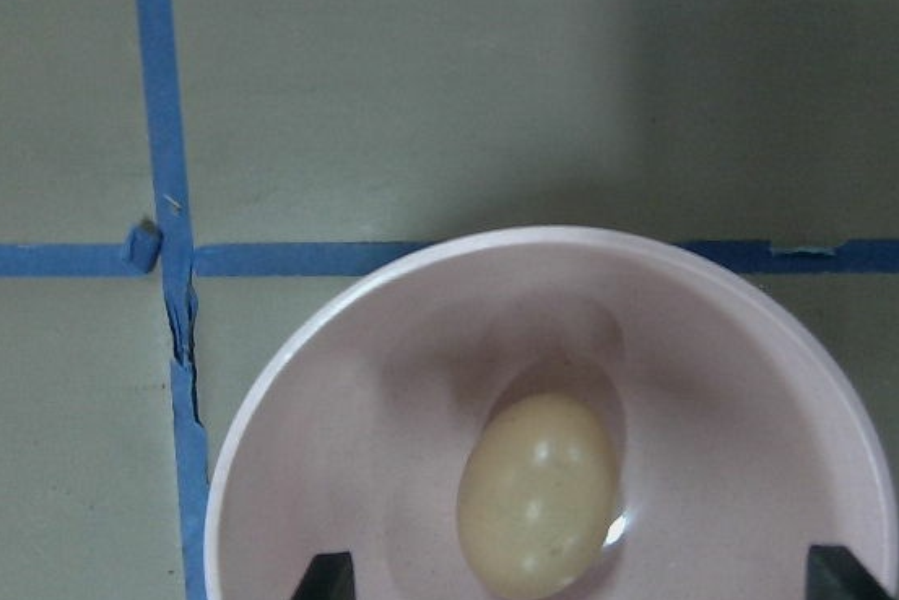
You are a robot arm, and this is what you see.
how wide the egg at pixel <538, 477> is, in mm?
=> Around 42 mm across.
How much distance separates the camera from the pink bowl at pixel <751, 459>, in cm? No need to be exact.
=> The pink bowl at pixel <751, 459> sits about 20 cm away.
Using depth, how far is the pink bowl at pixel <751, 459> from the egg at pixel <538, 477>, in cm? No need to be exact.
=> About 6 cm apart.
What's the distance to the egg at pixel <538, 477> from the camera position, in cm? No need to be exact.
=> Roughly 19 cm.
